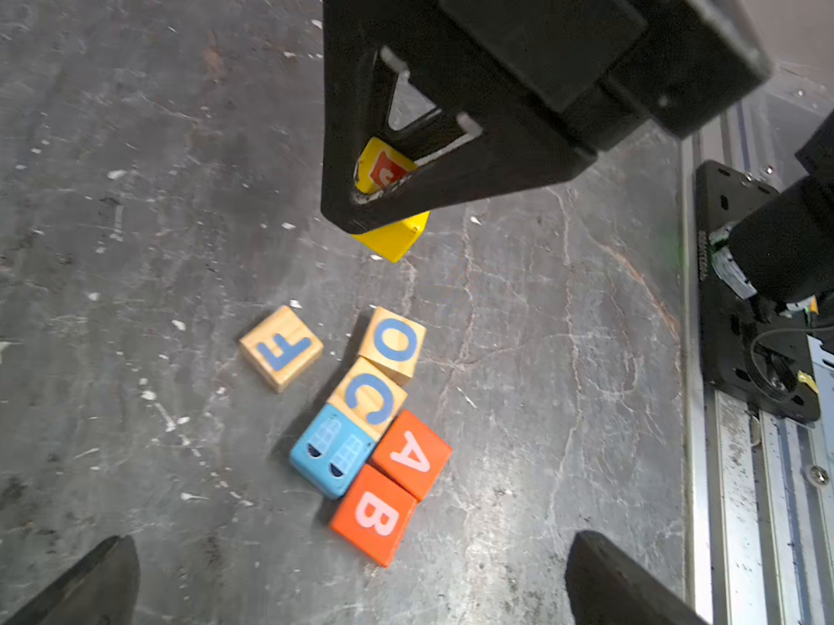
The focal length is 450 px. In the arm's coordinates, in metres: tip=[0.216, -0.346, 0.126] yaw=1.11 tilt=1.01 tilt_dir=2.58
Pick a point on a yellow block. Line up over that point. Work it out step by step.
Yellow block: at (382, 165)
Spot straight below the gripper: (310, 580)
Error right in the image: about 0.010 m
Error up in the image: about 0.111 m
Image right, in the arm's axes = (cos(yaw), sin(yaw)) = (cos(1.11), sin(1.11)) = (0.445, 0.896)
Image up, in the arm's axes = (-sin(yaw), cos(yaw)) = (-0.896, 0.445)
Move = error right * image right + error up * image up = 0.010 * (0.445, 0.896) + 0.111 * (-0.896, 0.445) = (-0.095, 0.058) m
Target = tip + move = (0.216, -0.346) + (-0.095, 0.058) = (0.121, -0.288) m
Distance to move = sqrt((-0.095)^2 + 0.058^2) = 0.111 m
Lined up before moving (within 0.02 m)? 0.111 >= 0.02, so no
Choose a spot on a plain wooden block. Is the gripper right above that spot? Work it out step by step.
Plain wooden block: at (391, 347)
Spot straight below the gripper: (310, 580)
Error right in the image: about 0.037 m
Error up in the image: about 0.100 m
Image right, in the arm's axes = (cos(yaw), sin(yaw)) = (cos(1.11), sin(1.11)) = (0.445, 0.896)
Image up, in the arm's axes = (-sin(yaw), cos(yaw)) = (-0.896, 0.445)
Move = error right * image right + error up * image up = 0.037 * (0.445, 0.896) + 0.100 * (-0.896, 0.445) = (-0.073, 0.078) m
Target = tip + move = (0.216, -0.346) + (-0.073, 0.078) = (0.143, -0.268) m
Distance to move = sqrt((-0.073)^2 + 0.078^2) = 0.107 m
Lined up (within 0.02 m)? 0.107 >= 0.02, so no
